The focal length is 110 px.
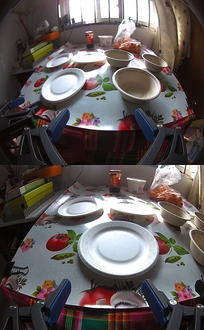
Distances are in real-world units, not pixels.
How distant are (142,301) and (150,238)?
15.1 centimetres

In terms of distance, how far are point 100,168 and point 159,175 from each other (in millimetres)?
424

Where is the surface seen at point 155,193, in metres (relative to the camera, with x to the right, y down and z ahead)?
(0.292, -0.304, 0.481)

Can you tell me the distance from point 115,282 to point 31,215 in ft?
1.575

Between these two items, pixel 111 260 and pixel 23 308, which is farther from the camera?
pixel 111 260

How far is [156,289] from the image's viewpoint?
0.084 m

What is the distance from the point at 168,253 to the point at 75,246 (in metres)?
0.219

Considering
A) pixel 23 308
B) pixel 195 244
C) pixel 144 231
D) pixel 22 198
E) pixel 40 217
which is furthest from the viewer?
pixel 22 198

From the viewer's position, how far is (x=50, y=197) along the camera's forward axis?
0.585 meters

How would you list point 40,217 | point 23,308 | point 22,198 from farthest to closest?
1. point 22,198
2. point 40,217
3. point 23,308

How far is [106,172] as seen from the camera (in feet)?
2.096

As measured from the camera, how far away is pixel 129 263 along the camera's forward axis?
199 mm

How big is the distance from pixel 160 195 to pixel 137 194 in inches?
5.49

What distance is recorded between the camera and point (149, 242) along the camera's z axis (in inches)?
8.96

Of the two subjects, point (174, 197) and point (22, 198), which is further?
point (174, 197)

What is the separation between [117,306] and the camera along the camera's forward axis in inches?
5.47

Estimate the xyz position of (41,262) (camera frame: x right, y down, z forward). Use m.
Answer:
(-0.134, 0.033, 0.210)

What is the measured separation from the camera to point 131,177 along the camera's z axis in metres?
0.640

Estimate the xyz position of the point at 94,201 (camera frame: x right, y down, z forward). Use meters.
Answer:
(-0.031, -0.187, 0.406)

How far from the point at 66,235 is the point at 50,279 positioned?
0.434 feet

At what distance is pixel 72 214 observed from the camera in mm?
347

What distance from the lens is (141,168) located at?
581mm

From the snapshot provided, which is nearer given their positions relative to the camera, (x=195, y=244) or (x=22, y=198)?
(x=195, y=244)
